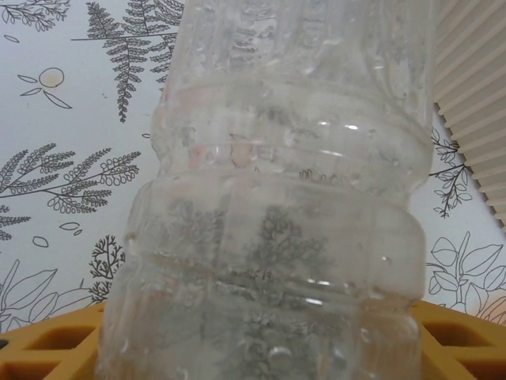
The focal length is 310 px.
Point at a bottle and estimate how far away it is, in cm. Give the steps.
Location: (273, 87)
Opposite edges: (144, 186), (409, 194)
Span in pixels = sqrt((409 - 144)**2 + (194 - 186)**2) = 265 px
Actual span ~ 9.1 cm
Depth = focal length * actual span / span in pixels = 310 * 9.1 / 265 = 10.6 cm
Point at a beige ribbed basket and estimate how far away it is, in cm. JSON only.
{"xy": [470, 93], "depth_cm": 9.3}
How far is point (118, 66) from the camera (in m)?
0.11
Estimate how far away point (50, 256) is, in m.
0.10
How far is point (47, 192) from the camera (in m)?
0.10
